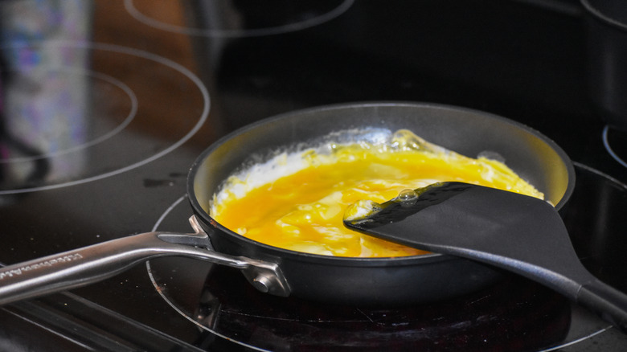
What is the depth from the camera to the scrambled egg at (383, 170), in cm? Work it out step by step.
Opposite edges: (224, 226), (520, 176)
Real size across the line of sight ≈ 17.7 cm
Apparent size = √((520 - 224)² + (226 - 176)²) = 300 px
Focal length ≈ 1900 px
Depth = focal length × real size / apparent size = 1900 × 17.7 / 300 = 112.1 cm
